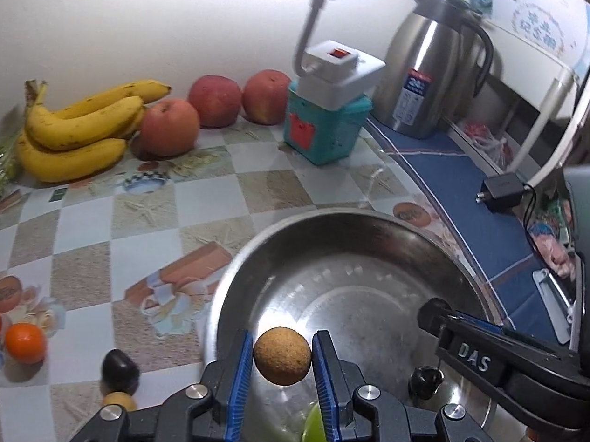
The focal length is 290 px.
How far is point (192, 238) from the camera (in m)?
0.242
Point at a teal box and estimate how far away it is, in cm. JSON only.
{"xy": [323, 127], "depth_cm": 27.7}
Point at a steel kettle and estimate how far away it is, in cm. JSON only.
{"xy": [428, 74], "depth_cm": 32.4}
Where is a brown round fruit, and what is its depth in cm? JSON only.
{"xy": [283, 356], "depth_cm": 11.2}
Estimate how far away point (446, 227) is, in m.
0.295
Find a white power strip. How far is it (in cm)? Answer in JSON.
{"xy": [339, 74], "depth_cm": 21.2}
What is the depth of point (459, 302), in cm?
22.0
